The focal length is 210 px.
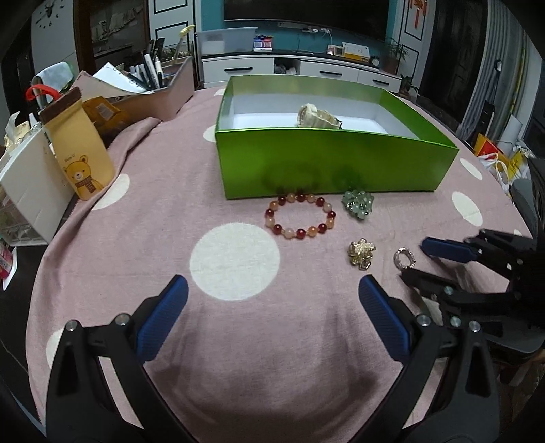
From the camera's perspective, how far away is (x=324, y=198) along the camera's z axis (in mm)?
207

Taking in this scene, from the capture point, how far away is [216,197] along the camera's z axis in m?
0.20

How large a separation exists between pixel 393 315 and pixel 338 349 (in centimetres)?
6.8

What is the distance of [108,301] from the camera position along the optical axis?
0.406 ft

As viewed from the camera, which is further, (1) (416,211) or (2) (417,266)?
(1) (416,211)

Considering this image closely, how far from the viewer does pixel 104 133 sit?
0.868 feet

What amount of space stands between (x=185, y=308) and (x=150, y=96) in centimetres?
34.8

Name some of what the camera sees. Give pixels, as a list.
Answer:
- TV [318, 13]

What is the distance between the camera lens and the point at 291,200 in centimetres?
20.1

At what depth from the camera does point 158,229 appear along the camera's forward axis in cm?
17.4

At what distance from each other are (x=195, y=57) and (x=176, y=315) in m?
2.05

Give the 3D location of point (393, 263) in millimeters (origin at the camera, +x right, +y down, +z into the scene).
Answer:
(108, 42, 160)

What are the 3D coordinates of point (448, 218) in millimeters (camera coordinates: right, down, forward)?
(226, 3, 197)

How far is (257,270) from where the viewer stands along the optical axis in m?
0.16

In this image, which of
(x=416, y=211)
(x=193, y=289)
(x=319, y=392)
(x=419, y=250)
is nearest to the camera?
(x=319, y=392)

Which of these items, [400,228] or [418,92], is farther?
[418,92]

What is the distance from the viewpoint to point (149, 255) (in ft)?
0.51

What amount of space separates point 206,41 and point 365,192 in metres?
1.80
